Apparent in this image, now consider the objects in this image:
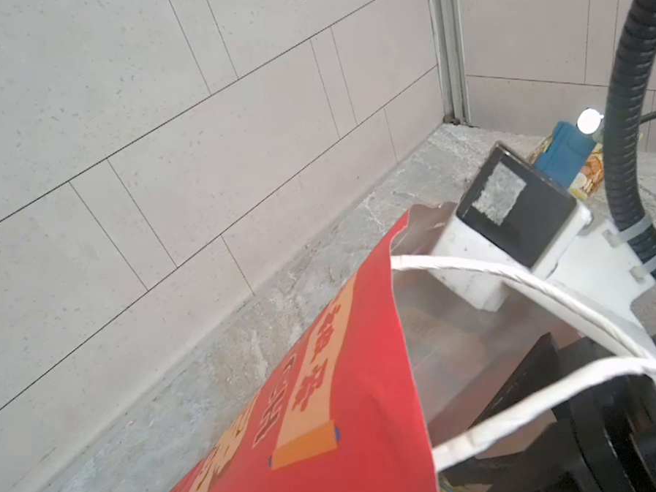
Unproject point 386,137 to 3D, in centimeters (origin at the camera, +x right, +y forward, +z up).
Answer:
(9.5, 76.8, 15.1)

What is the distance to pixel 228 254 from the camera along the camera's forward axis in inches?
24.39

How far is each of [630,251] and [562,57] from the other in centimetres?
67.2

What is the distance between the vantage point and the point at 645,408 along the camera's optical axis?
12.7cm

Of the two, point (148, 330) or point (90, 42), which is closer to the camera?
point (90, 42)

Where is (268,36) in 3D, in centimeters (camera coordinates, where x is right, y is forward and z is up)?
(-5.7, 60.2, 21.2)

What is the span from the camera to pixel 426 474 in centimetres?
9.1

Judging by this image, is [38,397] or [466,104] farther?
[466,104]

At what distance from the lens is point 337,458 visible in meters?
0.12

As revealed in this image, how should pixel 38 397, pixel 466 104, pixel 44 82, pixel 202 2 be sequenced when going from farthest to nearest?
pixel 466 104, pixel 202 2, pixel 38 397, pixel 44 82

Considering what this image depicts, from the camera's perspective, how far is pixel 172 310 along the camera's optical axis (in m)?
0.58

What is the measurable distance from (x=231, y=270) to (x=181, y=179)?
0.12 meters

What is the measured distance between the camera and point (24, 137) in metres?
0.47

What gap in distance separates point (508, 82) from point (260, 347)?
580mm

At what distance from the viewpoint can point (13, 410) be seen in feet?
1.62

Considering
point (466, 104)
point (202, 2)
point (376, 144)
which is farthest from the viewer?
point (466, 104)

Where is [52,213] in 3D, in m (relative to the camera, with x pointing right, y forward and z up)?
(-0.230, 0.491, 0.021)

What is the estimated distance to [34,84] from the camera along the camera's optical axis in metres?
0.47

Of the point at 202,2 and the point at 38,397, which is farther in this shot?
the point at 202,2

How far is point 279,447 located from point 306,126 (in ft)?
1.81

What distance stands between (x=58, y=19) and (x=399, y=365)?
1.525ft

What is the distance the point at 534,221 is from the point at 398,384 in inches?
3.59

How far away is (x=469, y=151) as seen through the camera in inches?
28.57
